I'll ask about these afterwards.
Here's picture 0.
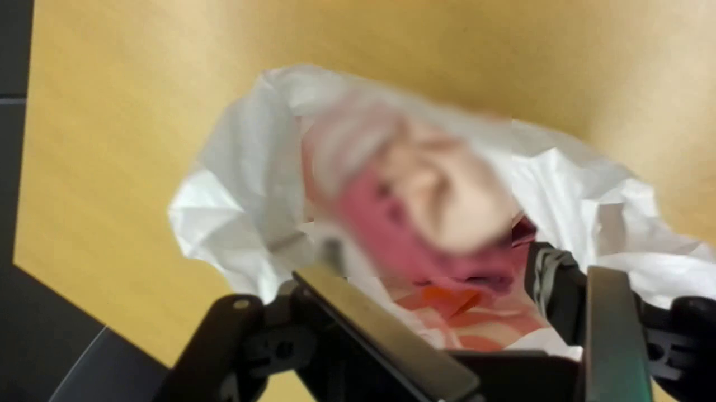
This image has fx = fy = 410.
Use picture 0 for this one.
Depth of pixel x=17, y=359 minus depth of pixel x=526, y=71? Pixel x=17, y=359 sits 2.371m further back.
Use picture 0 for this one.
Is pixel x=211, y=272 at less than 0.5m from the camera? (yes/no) No.
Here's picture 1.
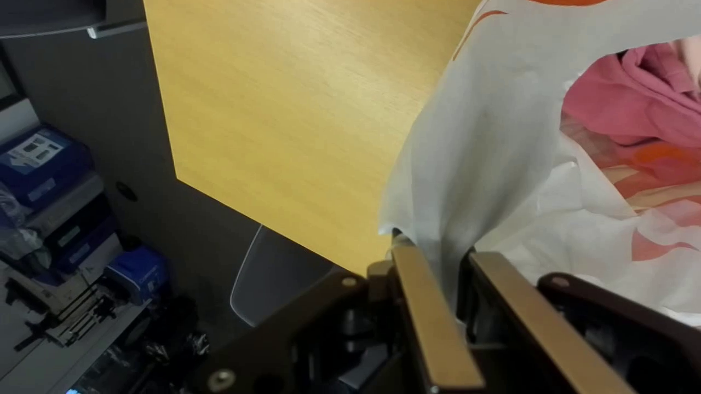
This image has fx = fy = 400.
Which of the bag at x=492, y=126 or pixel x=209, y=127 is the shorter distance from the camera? The closer one is the bag at x=492, y=126.
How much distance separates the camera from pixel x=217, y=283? It's roughly 3.633m from the lens.
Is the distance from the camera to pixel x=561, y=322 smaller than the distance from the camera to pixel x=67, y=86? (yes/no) Yes.
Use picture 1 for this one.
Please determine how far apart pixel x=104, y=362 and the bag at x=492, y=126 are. My estimate is 5.258m.
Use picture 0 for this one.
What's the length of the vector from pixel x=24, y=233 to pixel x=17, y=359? About 2.830m.
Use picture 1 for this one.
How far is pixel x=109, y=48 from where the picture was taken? Looks like 2.120m.
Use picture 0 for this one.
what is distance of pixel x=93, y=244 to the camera That's 0.722m.
